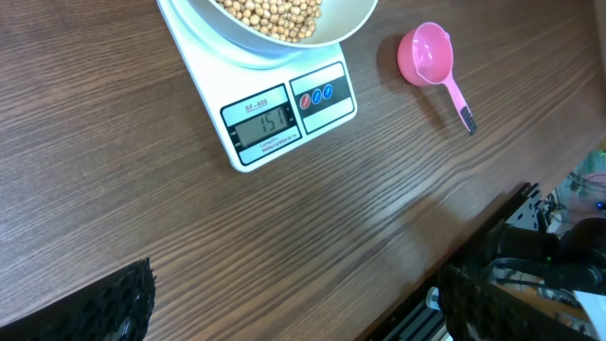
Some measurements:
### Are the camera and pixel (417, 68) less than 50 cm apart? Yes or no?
yes

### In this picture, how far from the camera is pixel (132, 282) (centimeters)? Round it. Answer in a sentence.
The camera depth at pixel (132, 282) is 8 cm.

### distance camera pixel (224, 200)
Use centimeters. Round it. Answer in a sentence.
The camera sees pixel (224, 200) at a depth of 28 cm.

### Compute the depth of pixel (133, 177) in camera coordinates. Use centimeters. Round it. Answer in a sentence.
The camera depth at pixel (133, 177) is 25 cm.

